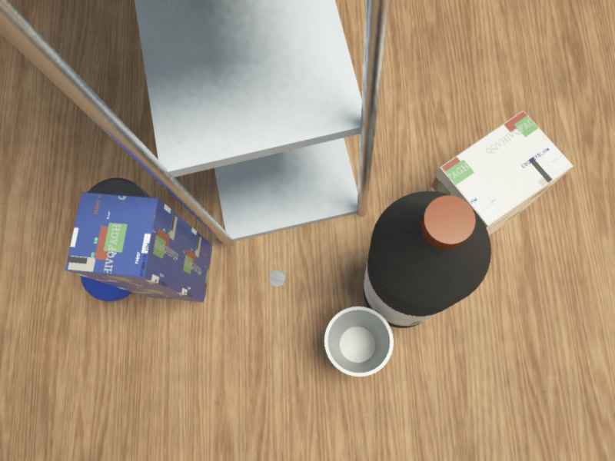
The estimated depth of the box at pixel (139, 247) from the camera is 45.0 centimeters.
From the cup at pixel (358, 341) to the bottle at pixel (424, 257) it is 28.0 centimeters.
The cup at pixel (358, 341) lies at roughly 59.9 centimeters from the camera.
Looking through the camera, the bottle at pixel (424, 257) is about 34.2 centimeters away.
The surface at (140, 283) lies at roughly 48.9 centimeters from the camera.
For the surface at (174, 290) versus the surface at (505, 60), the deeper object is the surface at (505, 60).
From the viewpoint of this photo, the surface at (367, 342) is 59.8 centimeters away.
